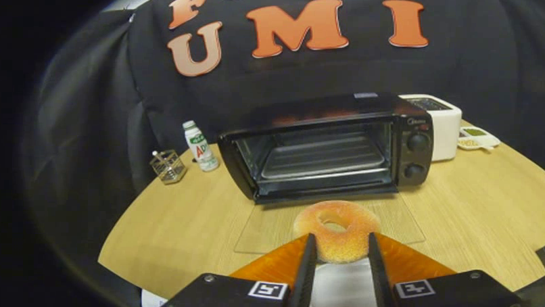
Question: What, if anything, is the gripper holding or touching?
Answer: A ring-shaped bread resembling a bagel

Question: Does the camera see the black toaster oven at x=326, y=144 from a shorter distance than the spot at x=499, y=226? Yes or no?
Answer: no

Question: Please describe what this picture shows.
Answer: A gripper is positioned over a light wooden table in front of a black toaster oven with its interior visible, with a bottle, a small glass container and a white appliance nearby and large orange letters on a dark cloth behind.

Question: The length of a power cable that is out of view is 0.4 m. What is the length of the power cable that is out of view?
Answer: The power cable is 0.4 m long.

